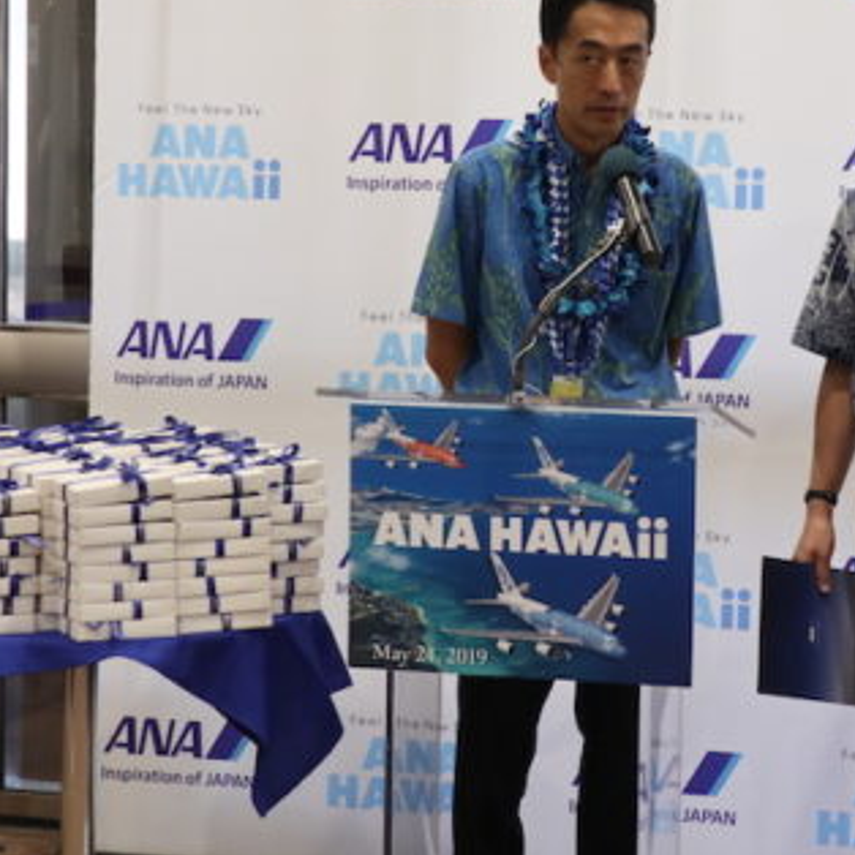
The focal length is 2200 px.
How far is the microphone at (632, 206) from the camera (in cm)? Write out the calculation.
Opposite edges: (608, 148), (661, 260)
True size parallel to the image plane ≈ 17.6 cm
Apparent size = √((661 - 608)² + (260 - 148)²) = 124 px
Distance = focal length × true size / apparent size = 2200 × 17.6 / 124 = 312.3 cm
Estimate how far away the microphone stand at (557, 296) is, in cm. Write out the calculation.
Opposite edges: (619, 218), (509, 398)
True size parallel to the image plane ≈ 30.3 cm
Apparent size = √((619 - 509)² + (398 - 218)²) = 211 px
Distance = focal length × true size / apparent size = 2200 × 30.3 / 211 = 315.9 cm
